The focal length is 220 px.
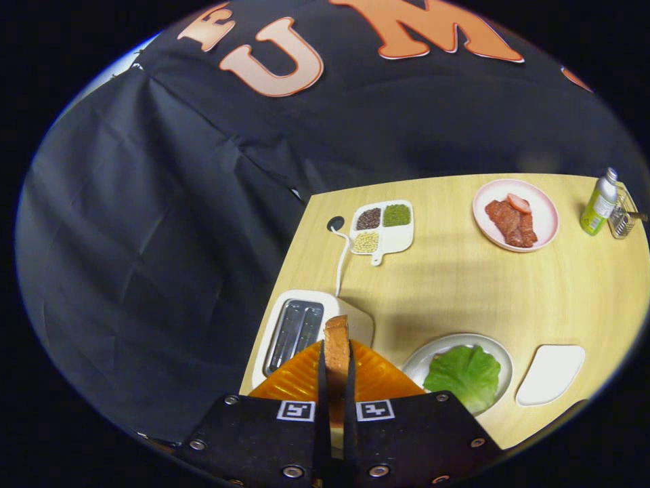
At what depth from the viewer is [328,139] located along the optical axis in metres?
0.694

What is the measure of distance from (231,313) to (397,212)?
759mm

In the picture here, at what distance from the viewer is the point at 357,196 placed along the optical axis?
65.1cm

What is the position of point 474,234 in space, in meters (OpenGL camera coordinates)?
(0.310, 0.027, -0.388)

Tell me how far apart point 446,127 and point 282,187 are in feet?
2.383

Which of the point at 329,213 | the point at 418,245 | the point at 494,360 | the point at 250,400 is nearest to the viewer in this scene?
the point at 250,400

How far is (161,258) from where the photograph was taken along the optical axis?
2.074 feet

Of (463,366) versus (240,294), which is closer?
(463,366)

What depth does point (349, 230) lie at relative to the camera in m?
0.582

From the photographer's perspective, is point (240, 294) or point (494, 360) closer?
point (494, 360)

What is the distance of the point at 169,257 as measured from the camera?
657 mm

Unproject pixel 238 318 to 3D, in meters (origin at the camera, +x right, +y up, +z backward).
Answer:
(-0.367, -0.354, -0.835)

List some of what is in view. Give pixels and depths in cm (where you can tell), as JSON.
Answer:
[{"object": "table", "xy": [473, 291], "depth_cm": 32.9}, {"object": "bread slice", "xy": [336, 346], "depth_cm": 12.0}, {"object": "toaster", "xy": [294, 329], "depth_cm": 29.6}, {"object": "plate", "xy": [426, 356], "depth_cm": 29.2}, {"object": "empty white tray", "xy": [551, 375]}]

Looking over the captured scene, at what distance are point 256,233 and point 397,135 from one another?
0.707m

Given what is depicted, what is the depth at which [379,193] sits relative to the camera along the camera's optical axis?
60.9 cm

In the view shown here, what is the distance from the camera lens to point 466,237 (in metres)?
0.396

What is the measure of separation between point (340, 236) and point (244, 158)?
0.592m

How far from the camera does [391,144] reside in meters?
0.604
